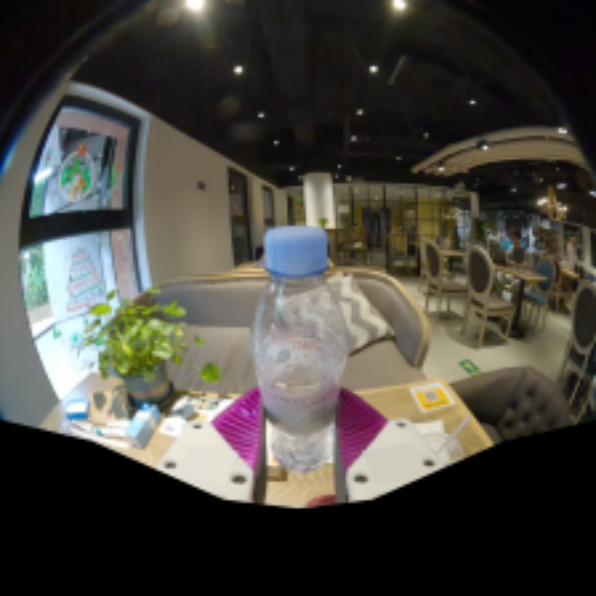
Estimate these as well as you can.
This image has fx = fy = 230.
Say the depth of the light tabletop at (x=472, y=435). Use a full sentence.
The light tabletop at (x=472, y=435) lies at roughly 0.30 m from the camera.
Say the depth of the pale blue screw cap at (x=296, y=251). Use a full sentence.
The pale blue screw cap at (x=296, y=251) lies at roughly 0.08 m from the camera.
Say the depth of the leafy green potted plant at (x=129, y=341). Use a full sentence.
The leafy green potted plant at (x=129, y=341) lies at roughly 0.38 m from the camera.
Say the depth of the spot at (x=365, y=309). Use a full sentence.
The spot at (x=365, y=309) lies at roughly 1.18 m from the camera.
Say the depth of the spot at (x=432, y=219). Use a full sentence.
The spot at (x=432, y=219) lies at roughly 5.26 m from the camera.
